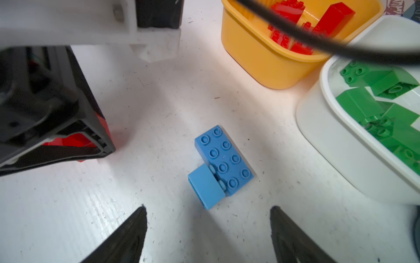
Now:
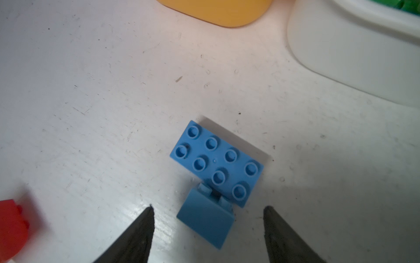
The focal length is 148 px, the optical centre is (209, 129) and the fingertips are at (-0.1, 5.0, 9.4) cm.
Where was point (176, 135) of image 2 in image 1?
[200, 131]
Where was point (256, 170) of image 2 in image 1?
[248, 175]
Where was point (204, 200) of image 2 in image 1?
[210, 174]
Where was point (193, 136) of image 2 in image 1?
[216, 134]
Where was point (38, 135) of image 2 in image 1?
[105, 82]
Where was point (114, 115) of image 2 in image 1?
[164, 97]
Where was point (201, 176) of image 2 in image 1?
[211, 161]
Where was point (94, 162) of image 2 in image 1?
[135, 118]
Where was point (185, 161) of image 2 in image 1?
[204, 147]
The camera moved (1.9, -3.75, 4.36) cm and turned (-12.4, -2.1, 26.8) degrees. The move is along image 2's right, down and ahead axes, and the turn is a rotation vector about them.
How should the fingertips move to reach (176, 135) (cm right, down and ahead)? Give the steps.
In image 1: (200, 131)
Lens distortion: small
Without the rotation = (200, 131) rotated by (12.4, 2.1, -26.8) degrees = (200, 102)
Shift in y = 102 − 135 = -33 px
Pixels from centre = 102 − 129 = -27 px
Depth = (focal length × move down − pixels from centre × move ahead) ÷ shift = (148 × (-3.75) − (-27) × 4.36) ÷ (-33) = (-555 − (-117.72)) ÷ (-33) = -437.28 ÷ (-33) = 13.3 cm
Right of the camera = (x − centre x) × depth ÷ focal length = (176 − 209) × 13.3 ÷ 148 = -3.0 cm
Down from the camera = (y − centre y) × depth ÷ focal length = (135 − 129) × 13.3 ÷ 148 = 0.5 cm
From the fingertips = (right, down, depth) − fingertips = (-3.0, 0.5, 13.3) − (-0.1, 5.0, 9.4) = (-2.9, -4.5, 3.9) cm
Is that point where the fingertips would close? no
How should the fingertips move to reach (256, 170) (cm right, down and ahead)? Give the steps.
In image 1: (248, 175)
Lens distortion: small
Without the rotation = (248, 175) rotated by (12.4, 2.1, -26.8) degrees = (262, 120)
Shift in y = 120 − 170 = -50 px
Pixels from centre = 120 − 129 = -9 px
Depth = (focal length × move down − pixels from centre × move ahead) ÷ shift = (148 × (-3.75) − (-9) × 4.36) ÷ (-50) = (-555 − (-39.24)) ÷ (-50) = -515.76 ÷ (-50) = 10.3 cm
Right of the camera ≈ 3.3 cm
Down from the camera ≈ 2.7 cm
From the fingertips = (right, down, depth) − fingertips = (3.3, 2.7, 10.3) − (-0.1, 5.0, 9.4) = (3.4, -2.3, 0.9) cm
Is that point where the fingertips would close? no
